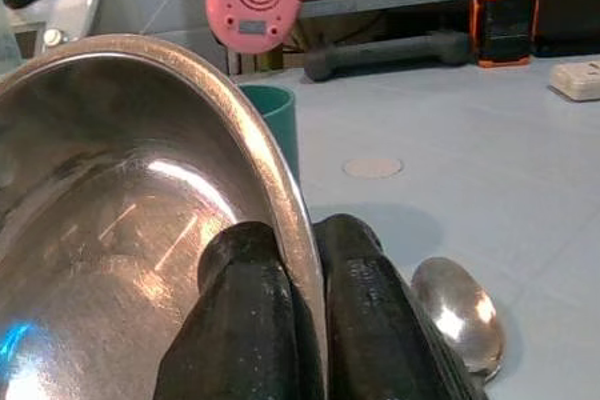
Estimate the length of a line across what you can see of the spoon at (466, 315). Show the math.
Physical size ≈ 6.3 cm
Opposite edges: (425, 259), (500, 362)
Size in pixels = √((500 - 425)² + (362 - 259)²) = 127 px
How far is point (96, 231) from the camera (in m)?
0.157
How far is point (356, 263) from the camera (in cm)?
7.7
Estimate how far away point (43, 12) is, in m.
0.898
